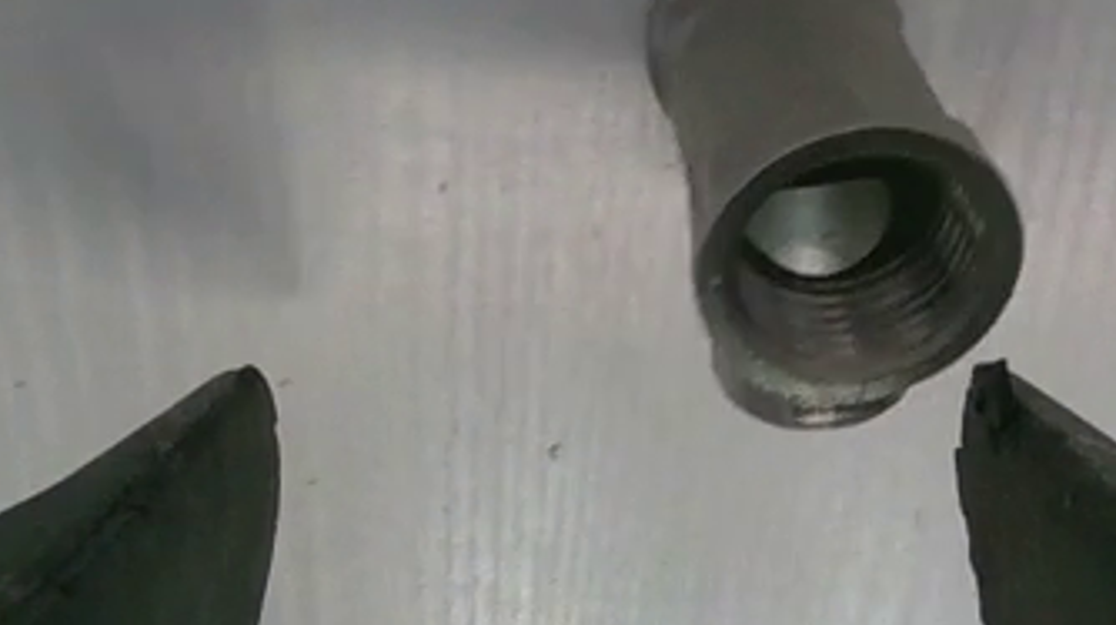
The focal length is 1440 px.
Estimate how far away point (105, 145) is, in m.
0.15
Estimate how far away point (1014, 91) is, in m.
0.16
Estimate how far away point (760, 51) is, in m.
0.12
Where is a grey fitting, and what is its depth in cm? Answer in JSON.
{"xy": [860, 329], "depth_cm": 12.5}
